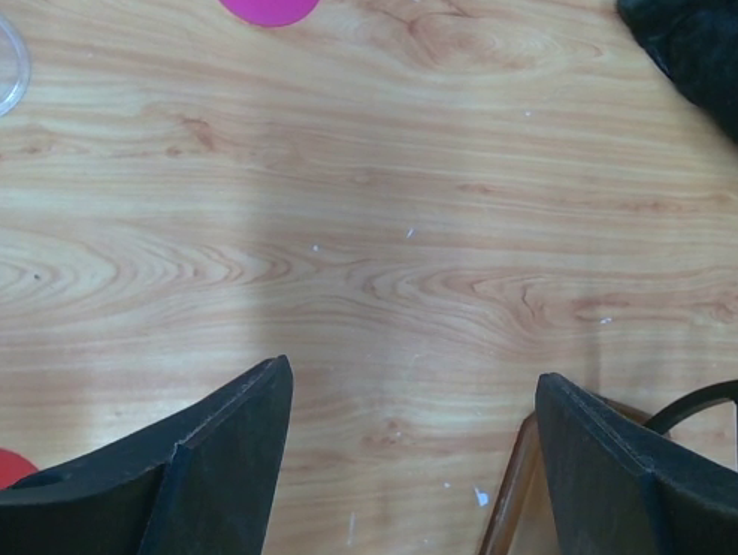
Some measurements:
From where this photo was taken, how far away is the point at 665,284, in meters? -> Approximately 0.440 m.
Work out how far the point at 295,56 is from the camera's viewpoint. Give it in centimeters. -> Approximately 38.5 cm.
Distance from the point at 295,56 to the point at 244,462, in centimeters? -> Approximately 32.6 cm.
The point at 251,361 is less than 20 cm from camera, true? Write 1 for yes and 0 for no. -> 0
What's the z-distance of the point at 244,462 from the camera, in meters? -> Approximately 0.113 m.
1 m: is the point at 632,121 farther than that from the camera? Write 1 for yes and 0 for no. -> 0
